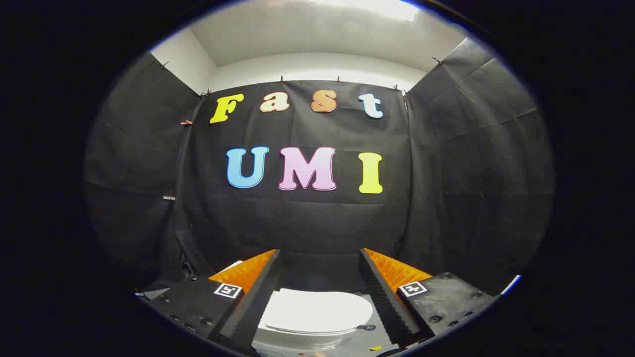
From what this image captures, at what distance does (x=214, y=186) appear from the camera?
954 millimetres

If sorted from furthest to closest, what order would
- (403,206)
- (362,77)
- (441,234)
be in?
(362,77), (403,206), (441,234)

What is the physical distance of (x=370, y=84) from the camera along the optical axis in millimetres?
1242

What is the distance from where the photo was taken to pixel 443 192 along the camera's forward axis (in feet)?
2.617

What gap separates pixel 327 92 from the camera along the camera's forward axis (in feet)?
3.841

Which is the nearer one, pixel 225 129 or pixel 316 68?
pixel 225 129

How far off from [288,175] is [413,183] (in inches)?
33.14

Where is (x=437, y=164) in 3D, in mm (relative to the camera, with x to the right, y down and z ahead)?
(747, -155, 859)

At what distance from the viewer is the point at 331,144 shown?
104.5 cm

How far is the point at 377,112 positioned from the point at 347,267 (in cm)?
132.3

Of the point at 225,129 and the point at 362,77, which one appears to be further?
the point at 362,77

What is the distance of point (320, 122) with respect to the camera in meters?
1.086

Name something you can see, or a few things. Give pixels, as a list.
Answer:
- closed toilet lid [317,311]

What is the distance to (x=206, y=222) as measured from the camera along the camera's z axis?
915 millimetres

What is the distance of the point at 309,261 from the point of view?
3.019 ft

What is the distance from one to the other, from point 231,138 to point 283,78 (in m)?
0.903

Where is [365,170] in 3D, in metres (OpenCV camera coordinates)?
(0.277, -0.106, 1.014)

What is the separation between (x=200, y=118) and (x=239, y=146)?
2.207 feet
